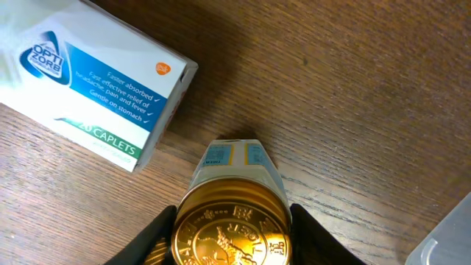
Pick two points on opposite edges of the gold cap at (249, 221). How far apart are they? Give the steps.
Real size ≈ 3.8 cm
Edge pixels: (176, 221), (290, 221)
Size in the image = 290 - 176 = 114 px
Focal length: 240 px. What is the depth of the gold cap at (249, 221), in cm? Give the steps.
Depth = focal length · real size / size in the image = 240 · 3.8 / 114 = 8.0 cm
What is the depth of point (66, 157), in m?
0.125
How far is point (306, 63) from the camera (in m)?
0.106
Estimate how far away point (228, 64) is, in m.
0.107
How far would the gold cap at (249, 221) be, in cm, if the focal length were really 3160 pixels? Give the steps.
Depth = focal length · real size / size in the image = 3160 · 3.8 / 114 = 105.3 cm
